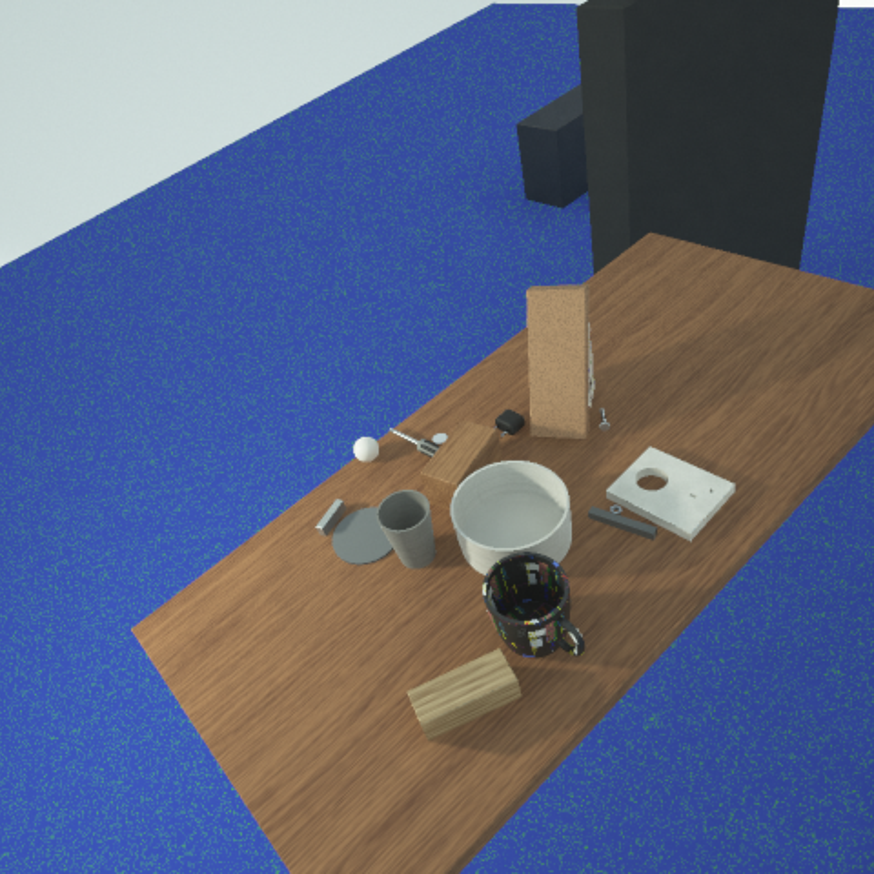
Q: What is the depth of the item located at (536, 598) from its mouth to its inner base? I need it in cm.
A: 8.2
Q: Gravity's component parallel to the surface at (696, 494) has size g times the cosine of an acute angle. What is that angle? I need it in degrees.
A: 90
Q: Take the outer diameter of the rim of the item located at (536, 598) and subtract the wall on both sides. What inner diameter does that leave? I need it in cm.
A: 8.7
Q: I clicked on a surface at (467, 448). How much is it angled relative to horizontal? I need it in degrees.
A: 1
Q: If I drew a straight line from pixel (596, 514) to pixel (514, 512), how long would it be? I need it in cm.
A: 10.9
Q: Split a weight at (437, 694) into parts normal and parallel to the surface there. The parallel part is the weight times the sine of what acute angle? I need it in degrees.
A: 0
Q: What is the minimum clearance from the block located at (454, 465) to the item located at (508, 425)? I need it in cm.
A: 3.4
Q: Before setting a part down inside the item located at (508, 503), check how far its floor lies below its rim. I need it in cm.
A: 6.1
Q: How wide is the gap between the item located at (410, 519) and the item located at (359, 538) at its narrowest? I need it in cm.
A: 1.2
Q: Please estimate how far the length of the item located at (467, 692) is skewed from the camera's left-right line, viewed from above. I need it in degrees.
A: 23
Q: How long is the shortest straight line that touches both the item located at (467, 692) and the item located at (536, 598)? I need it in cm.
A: 1.3
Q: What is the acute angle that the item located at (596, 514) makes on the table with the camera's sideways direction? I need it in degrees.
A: 33
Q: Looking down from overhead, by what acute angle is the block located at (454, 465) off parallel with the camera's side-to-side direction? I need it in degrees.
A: 58
